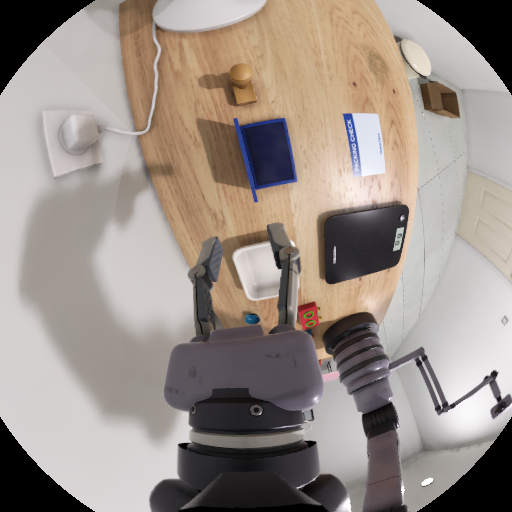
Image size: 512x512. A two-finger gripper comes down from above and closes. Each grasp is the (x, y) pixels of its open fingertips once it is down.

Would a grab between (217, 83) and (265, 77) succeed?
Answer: Yes

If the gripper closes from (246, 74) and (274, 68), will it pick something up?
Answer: No

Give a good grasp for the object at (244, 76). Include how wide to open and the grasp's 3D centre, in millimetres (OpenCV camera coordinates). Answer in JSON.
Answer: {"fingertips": [[223, 81], [259, 78]], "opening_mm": 48, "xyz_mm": [-19, -232, 159]}

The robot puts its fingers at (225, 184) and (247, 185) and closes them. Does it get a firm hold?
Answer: No

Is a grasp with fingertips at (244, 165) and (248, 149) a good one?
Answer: No

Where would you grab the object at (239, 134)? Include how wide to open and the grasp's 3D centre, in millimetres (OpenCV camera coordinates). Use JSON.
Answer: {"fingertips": [[236, 161], [256, 157]], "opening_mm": 27, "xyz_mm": [-13, -129, 220]}

